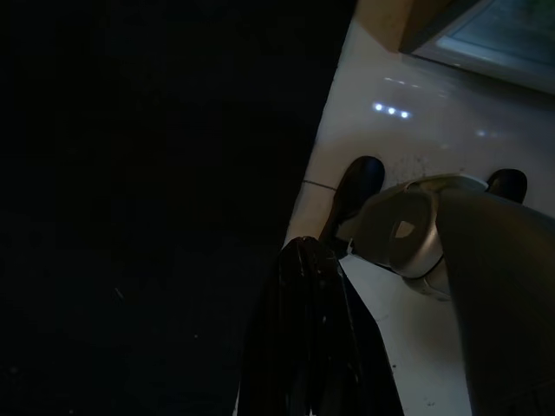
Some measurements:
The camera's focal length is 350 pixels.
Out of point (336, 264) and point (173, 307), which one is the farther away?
Point (173, 307).

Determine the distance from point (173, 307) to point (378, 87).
500 mm.

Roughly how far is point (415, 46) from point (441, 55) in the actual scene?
43 mm.

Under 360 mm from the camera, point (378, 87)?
No.

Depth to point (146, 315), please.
584 mm.

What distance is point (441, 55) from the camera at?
525 mm.

